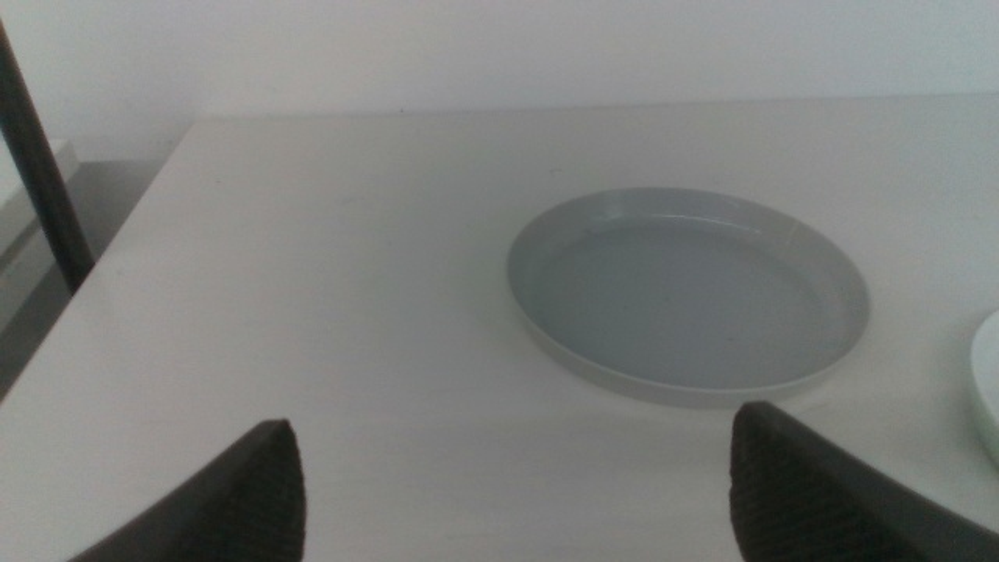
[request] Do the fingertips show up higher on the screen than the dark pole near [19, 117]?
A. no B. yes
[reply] A
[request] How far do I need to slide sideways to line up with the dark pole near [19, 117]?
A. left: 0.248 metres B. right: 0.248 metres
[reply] A
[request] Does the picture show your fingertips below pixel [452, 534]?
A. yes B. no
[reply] B
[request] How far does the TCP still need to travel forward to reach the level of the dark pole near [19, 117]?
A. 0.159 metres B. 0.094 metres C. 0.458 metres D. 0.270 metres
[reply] D
